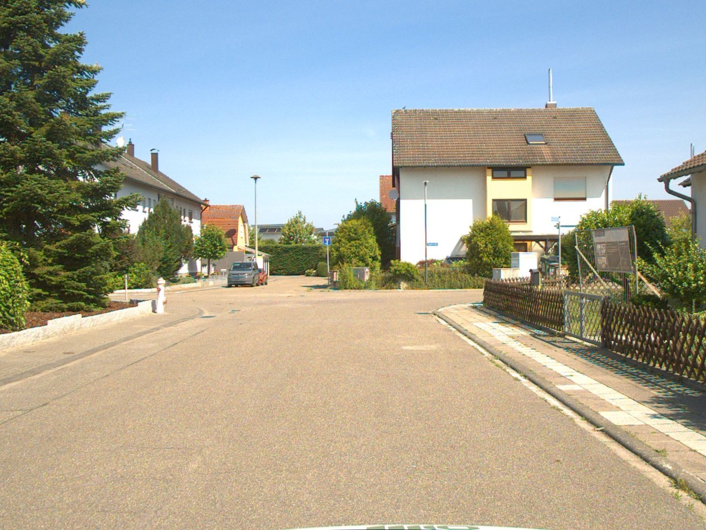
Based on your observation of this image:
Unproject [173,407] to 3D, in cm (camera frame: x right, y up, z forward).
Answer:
(-179, -136, 723)

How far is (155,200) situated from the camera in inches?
2023

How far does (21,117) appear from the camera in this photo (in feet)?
56.8

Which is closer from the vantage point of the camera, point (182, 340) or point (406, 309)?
point (182, 340)

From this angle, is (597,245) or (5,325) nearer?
(5,325)

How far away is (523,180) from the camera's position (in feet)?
137

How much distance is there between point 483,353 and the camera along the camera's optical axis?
460 inches

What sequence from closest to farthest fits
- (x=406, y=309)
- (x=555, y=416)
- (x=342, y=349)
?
(x=555, y=416)
(x=342, y=349)
(x=406, y=309)

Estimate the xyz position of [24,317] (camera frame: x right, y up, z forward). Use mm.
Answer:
(-6308, -958, 13987)

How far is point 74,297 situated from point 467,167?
93.6ft

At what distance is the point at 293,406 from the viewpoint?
717 centimetres

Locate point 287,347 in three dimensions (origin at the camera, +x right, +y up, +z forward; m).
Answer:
(-1.10, -1.33, 12.17)

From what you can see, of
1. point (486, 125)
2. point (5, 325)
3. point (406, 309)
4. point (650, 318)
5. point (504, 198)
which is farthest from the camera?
point (486, 125)

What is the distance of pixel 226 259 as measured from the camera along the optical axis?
7302 cm

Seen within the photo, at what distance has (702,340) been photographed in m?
8.18

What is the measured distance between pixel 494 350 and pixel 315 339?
131 inches

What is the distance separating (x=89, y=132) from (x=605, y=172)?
1259 inches

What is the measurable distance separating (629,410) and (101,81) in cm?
1662

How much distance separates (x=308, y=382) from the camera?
868 cm

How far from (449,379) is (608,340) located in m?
3.81

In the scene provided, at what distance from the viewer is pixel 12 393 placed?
833 centimetres

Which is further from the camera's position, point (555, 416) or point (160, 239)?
point (160, 239)

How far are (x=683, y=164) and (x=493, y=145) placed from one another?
84.4ft
